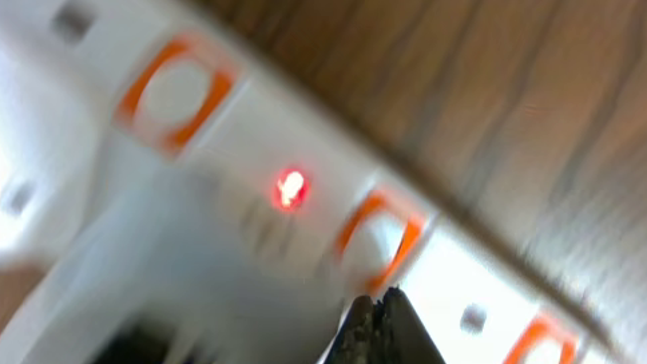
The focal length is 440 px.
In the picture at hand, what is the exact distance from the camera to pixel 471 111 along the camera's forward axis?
111 mm

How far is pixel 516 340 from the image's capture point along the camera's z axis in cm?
10.6

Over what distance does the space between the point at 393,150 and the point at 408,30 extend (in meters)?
0.03

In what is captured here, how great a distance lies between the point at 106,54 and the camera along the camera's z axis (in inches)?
3.51

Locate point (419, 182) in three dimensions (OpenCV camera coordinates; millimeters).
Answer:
(27, 0, 118)

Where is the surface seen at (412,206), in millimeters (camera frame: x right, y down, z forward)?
(21, 6, 101)

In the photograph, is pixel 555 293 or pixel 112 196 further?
pixel 555 293

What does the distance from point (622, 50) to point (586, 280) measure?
6.6 centimetres

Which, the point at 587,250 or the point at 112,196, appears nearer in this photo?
the point at 112,196

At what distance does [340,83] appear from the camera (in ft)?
0.37

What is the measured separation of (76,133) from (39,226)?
23mm

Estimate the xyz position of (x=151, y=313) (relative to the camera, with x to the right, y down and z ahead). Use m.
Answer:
(-0.025, 0.019, 0.067)

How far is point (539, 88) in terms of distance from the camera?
0.11m

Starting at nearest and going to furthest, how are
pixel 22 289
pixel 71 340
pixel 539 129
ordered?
pixel 71 340 < pixel 539 129 < pixel 22 289

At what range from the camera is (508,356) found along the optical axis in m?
0.11

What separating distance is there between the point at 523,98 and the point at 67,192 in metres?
0.11

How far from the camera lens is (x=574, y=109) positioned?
0.11m

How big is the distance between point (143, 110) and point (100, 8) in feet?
0.07

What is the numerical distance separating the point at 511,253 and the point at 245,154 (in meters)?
0.08

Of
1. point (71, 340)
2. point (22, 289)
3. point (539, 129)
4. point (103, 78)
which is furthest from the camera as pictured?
point (22, 289)

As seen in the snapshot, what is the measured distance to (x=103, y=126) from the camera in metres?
0.09

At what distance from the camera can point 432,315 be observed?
0.338 ft
